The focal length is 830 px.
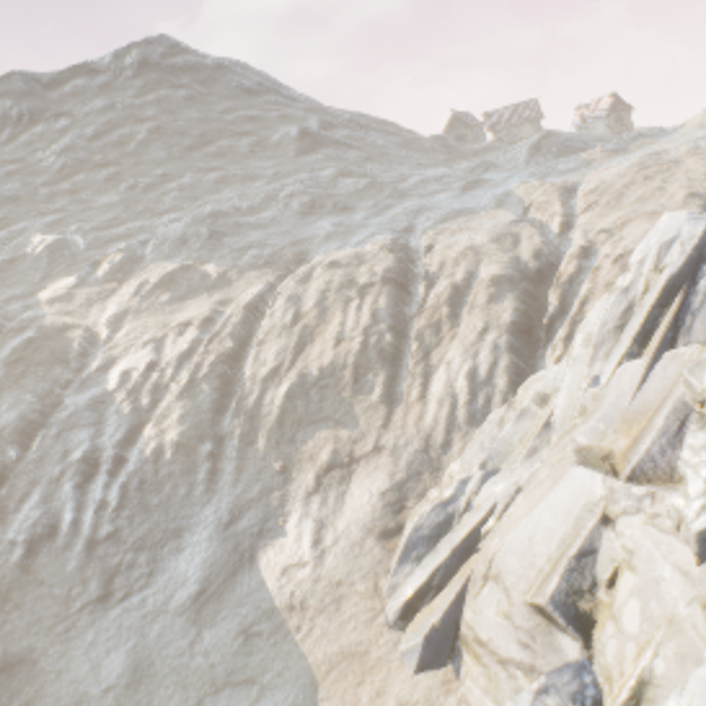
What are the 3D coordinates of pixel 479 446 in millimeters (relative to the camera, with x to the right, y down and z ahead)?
(4799, 3490, 33569)

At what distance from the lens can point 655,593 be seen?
2044cm

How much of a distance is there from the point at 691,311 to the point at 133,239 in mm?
54833

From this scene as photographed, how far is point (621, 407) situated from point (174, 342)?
30.4 meters

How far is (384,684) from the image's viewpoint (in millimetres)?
25910

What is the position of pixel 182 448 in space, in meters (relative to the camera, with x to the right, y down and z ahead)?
(-8.26, 4.42, 39.43)

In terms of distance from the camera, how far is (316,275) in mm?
51132

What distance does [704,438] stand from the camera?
66.6 feet

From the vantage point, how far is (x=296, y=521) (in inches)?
1358

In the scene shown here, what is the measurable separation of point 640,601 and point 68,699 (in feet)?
64.1

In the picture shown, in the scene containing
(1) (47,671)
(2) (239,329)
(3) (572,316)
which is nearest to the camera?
(1) (47,671)

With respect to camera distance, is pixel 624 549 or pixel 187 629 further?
pixel 187 629

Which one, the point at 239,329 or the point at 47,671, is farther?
the point at 239,329

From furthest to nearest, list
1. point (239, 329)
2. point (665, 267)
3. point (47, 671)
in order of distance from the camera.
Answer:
point (239, 329) > point (47, 671) > point (665, 267)

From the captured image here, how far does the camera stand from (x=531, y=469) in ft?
95.2

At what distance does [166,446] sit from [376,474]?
1084 cm

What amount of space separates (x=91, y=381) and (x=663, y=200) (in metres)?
32.9

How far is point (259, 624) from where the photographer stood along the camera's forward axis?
3021cm

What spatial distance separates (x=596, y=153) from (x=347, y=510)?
42361 millimetres

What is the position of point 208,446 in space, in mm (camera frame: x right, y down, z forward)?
(-7067, 4316, 39715)

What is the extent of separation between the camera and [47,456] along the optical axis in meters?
40.9

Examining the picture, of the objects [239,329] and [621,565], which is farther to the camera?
[239,329]

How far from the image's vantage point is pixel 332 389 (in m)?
40.9
